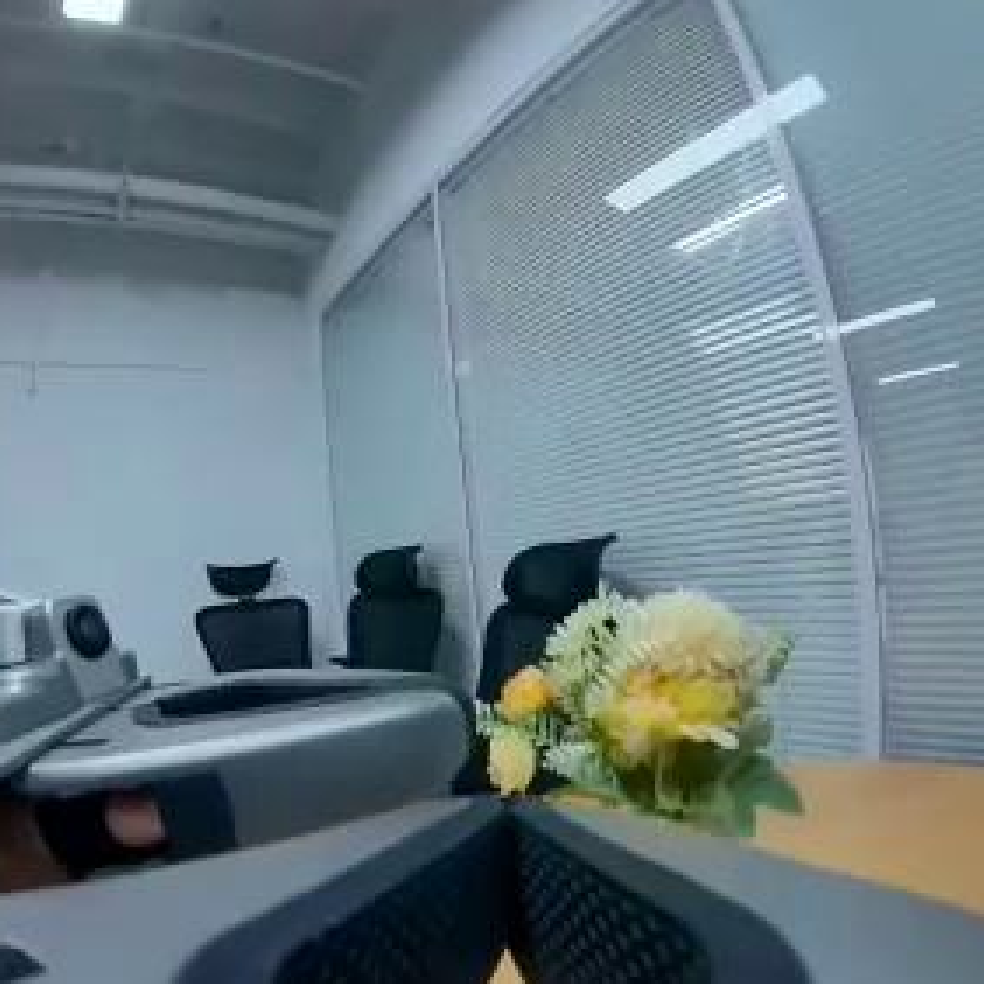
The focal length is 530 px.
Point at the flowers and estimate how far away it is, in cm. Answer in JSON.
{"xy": [646, 695], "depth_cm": 24.8}
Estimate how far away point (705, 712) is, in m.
0.24
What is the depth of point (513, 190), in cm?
132.2
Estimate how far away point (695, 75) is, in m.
0.87
